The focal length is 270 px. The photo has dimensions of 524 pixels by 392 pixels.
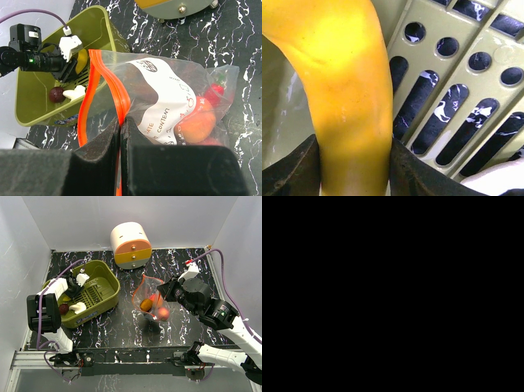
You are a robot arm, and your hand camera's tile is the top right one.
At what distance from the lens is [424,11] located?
0.374ft

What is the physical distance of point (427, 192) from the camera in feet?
0.23

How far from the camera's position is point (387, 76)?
0.351 feet

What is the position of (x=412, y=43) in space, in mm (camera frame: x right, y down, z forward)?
(8, -24, 123)

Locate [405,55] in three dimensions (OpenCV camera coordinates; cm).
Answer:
(0.5, -2.0, 12.6)

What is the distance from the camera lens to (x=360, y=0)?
0.285 feet

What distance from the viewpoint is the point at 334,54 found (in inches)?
3.49

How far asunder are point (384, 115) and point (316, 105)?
0.03 meters

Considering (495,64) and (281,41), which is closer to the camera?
(281,41)

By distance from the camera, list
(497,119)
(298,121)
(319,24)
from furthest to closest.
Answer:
(298,121), (497,119), (319,24)

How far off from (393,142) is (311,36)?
68 millimetres

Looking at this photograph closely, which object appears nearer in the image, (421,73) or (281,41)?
(281,41)

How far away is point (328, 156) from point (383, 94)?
0.123 ft

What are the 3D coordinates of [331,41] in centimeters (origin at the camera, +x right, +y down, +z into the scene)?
(-2.0, -1.9, 8.6)

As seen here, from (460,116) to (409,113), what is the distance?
1.02 inches

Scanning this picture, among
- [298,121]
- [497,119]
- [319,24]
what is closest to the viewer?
[319,24]

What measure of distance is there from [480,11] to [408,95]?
1.95 inches

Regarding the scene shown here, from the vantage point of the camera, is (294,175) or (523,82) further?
(523,82)

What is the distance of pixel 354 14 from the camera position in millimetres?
86

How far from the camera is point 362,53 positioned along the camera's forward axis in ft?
0.30

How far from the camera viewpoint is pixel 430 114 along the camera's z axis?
138 millimetres

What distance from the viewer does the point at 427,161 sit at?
15.4cm

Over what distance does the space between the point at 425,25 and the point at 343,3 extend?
0.147 feet
